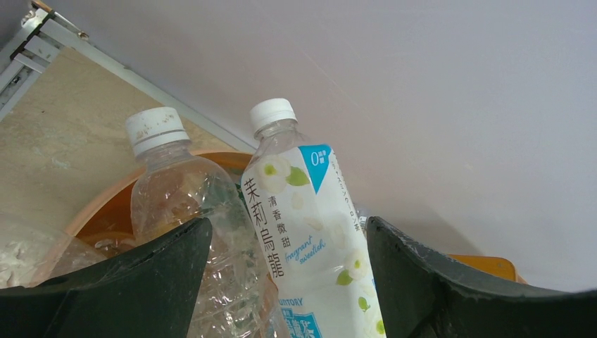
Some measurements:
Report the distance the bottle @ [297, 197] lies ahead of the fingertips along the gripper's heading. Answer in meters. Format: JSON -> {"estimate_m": 0.020}
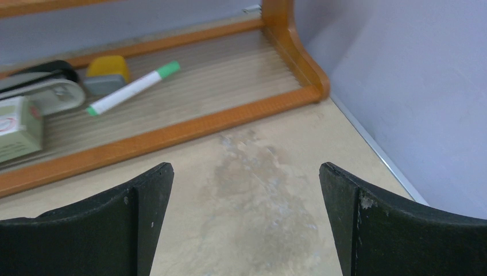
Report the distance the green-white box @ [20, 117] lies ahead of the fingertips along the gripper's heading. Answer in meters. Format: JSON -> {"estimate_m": 0.085}
